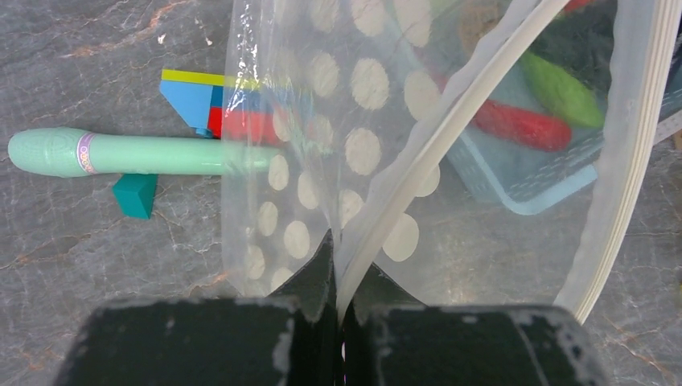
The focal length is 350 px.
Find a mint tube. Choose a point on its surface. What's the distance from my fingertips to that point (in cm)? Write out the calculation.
Where the fingertips would meet: pixel (341, 237), depth: about 14.9 cm
Mint tube: pixel (63, 152), depth: about 29.2 cm
Forward = object depth - fingertip depth = 29.2 - 14.9 = 14.3 cm
Right of the fingertips: about -23.9 cm
Down from the fingertips: about -5.4 cm
Total distance = sqrt(forward^2 + right^2 + down^2) = sqrt(14.3^2 + (-23.9)^2 + (-5.4)^2) = 28.4 cm
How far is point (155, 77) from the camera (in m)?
0.333
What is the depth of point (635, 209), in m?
0.311
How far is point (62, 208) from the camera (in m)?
0.330
